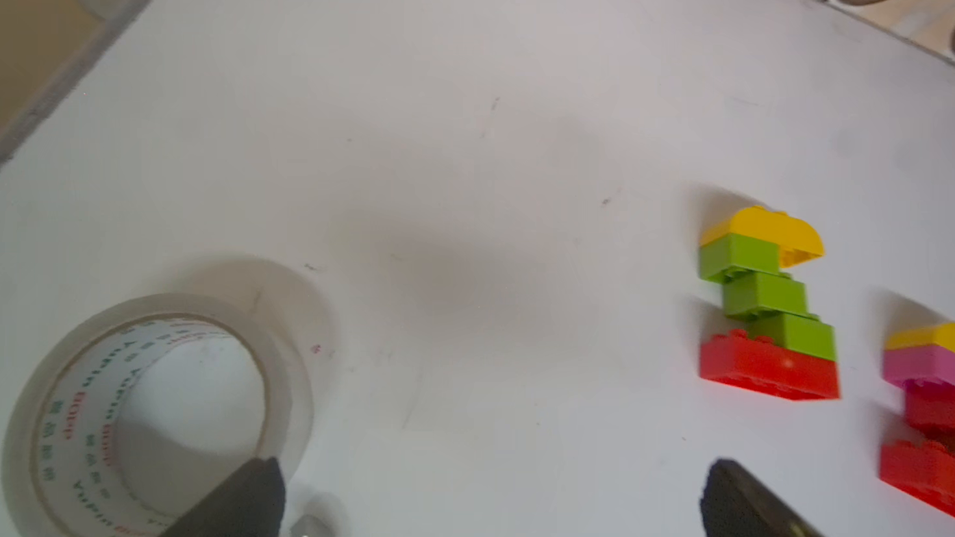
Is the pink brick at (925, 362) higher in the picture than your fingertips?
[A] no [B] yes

B

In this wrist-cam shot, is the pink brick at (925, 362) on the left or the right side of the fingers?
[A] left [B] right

B

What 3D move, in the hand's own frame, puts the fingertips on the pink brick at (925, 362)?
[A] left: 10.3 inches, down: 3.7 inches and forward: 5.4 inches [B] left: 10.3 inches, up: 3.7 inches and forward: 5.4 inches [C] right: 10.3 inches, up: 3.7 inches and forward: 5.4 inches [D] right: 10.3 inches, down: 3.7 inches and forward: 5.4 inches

D

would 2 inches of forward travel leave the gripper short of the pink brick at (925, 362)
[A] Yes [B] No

A

